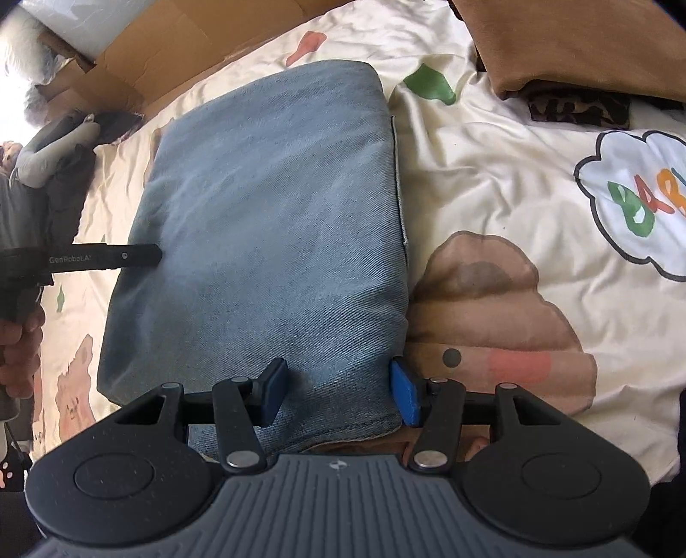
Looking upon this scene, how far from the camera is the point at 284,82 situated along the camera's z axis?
22.8 cm

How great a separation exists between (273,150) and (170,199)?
0.360 feet

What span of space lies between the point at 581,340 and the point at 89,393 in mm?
544

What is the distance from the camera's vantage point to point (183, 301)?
0.187 meters

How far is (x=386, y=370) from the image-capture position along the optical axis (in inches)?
5.26

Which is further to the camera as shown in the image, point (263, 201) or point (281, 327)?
point (263, 201)

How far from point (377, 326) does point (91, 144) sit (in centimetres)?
82.0

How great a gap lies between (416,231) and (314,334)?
101 millimetres

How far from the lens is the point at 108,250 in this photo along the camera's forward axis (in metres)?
0.188

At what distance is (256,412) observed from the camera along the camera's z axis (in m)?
0.090

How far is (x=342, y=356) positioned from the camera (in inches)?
5.42

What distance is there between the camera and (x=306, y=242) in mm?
189

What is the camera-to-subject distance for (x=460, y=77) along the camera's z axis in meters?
0.223

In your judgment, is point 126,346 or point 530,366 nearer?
point 530,366

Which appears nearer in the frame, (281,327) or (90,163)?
(281,327)

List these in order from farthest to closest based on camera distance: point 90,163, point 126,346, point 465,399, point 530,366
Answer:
1. point 90,163
2. point 126,346
3. point 530,366
4. point 465,399

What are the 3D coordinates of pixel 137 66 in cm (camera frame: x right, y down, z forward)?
(-48.1, -53.3, 49.9)

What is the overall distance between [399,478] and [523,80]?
0.245 metres

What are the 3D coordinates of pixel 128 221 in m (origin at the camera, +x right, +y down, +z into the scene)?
(-0.320, -0.107, 0.400)

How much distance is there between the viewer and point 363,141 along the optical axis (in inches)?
7.89

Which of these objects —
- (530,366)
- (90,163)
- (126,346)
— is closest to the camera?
(530,366)

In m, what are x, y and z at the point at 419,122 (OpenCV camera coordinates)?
(0.060, -0.129, 0.214)

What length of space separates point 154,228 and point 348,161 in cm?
18.1
